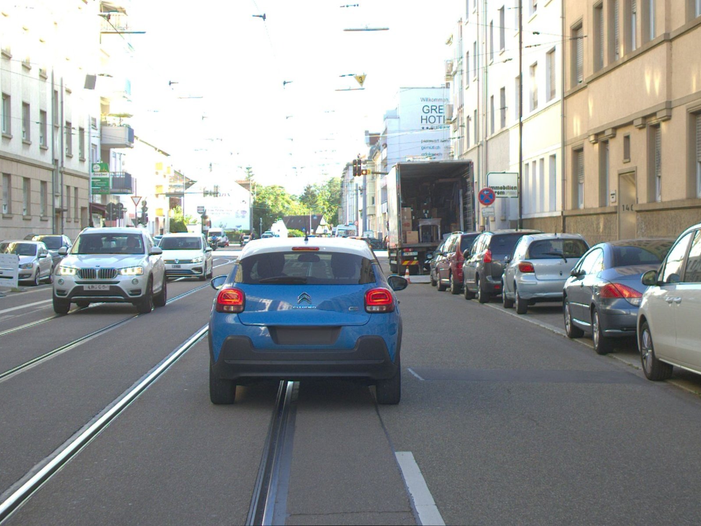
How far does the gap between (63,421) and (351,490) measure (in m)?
3.85

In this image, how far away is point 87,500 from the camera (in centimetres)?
882

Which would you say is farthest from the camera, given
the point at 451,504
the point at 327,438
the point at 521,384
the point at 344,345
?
the point at 521,384

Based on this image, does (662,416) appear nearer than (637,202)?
Yes

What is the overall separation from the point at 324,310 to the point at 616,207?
2792cm

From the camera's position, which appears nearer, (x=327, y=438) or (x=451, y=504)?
(x=451, y=504)

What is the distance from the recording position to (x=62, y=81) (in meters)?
70.6

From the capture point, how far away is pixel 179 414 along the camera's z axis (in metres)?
12.8

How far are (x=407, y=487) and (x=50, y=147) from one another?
60.2m

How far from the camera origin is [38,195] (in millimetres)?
64122

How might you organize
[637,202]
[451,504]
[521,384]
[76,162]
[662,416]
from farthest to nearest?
[76,162] > [637,202] > [521,384] > [662,416] > [451,504]

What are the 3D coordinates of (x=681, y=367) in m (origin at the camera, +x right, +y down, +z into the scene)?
(3.29, 1.03, 14.93)

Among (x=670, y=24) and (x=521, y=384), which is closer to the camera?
(x=521, y=384)

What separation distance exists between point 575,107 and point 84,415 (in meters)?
33.8

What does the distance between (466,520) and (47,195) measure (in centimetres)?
6030

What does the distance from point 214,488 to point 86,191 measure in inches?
2736

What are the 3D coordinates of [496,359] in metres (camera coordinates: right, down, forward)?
(1.82, 1.20, 18.69)

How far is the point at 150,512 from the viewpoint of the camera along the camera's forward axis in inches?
329

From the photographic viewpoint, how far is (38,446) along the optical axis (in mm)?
10956

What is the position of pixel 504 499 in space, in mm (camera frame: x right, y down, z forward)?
(915, 1389, 8908)

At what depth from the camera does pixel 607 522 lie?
8310mm

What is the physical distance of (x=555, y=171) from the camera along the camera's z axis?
49931 mm

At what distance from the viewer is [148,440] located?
36.6 feet
